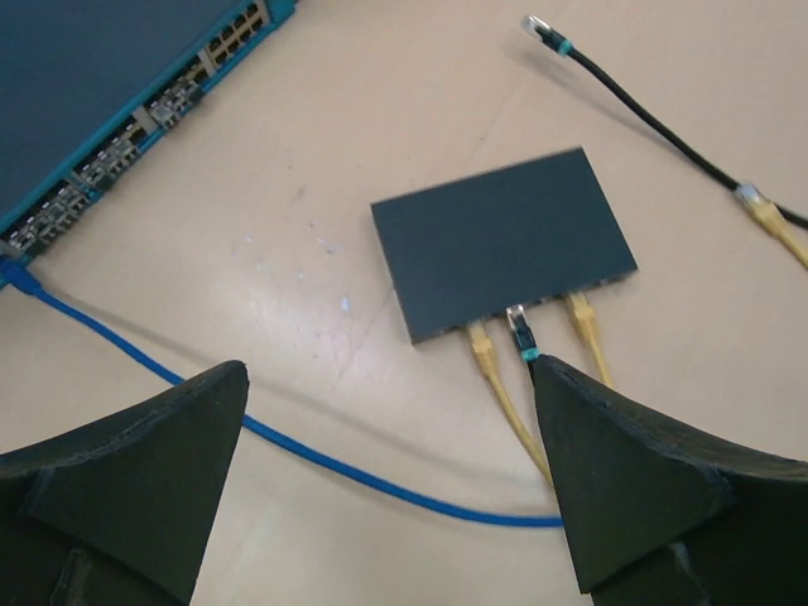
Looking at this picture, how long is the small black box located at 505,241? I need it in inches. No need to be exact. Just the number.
6
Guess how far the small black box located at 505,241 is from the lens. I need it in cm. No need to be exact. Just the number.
33
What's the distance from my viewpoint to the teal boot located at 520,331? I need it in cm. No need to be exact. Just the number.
32
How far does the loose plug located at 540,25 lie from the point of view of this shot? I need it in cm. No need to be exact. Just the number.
38
